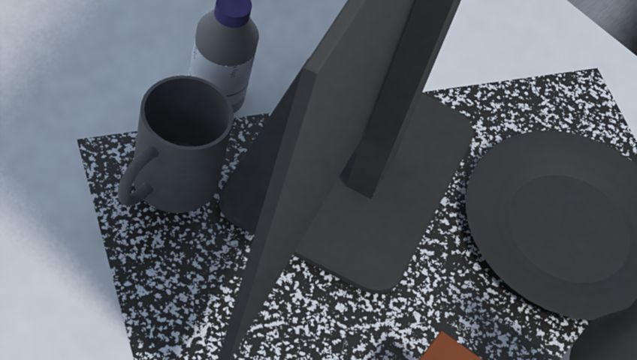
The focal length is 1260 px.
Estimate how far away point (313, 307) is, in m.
1.027
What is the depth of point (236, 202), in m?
1.059
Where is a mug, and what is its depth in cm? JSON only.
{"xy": [171, 165], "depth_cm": 99.8}
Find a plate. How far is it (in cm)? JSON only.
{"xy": [558, 221], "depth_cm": 112.2}
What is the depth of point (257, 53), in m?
1.170
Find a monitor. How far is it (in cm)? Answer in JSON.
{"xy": [319, 140], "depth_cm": 76.9}
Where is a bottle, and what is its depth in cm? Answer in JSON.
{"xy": [226, 49], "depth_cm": 104.8}
